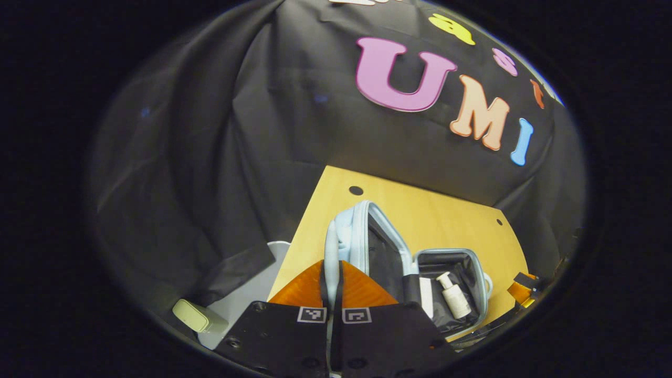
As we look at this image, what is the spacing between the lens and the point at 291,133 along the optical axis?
1.976ft

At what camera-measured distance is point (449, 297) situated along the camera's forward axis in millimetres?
258

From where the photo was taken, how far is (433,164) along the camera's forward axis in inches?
23.39

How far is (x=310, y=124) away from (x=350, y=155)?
0.213 meters

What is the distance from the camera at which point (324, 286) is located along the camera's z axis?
93 millimetres

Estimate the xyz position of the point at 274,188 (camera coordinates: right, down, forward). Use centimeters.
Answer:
(-29.0, -2.4, 75.8)

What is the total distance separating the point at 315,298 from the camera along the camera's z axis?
78 mm

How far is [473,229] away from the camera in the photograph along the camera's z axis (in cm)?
50.2

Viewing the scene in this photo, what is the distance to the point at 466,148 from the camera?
502 millimetres

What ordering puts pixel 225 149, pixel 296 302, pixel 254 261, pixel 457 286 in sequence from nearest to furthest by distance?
pixel 296 302
pixel 457 286
pixel 225 149
pixel 254 261

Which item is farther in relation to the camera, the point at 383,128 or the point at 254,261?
the point at 254,261

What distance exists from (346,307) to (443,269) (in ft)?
1.398

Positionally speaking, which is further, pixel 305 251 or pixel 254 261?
pixel 254 261

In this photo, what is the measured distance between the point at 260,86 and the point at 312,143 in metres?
0.329

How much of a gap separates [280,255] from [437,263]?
0.963m

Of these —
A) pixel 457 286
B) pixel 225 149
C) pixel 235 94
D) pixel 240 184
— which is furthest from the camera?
pixel 240 184

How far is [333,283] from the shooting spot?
0.324 feet

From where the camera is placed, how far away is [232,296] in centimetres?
69.4

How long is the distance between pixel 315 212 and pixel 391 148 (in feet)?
1.262

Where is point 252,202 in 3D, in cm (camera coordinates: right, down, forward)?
(-40.5, 5.7, 75.2)

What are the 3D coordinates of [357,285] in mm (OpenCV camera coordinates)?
(15, 69, 95)

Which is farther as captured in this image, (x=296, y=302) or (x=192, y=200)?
(x=192, y=200)

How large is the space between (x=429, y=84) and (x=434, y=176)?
0.431 m
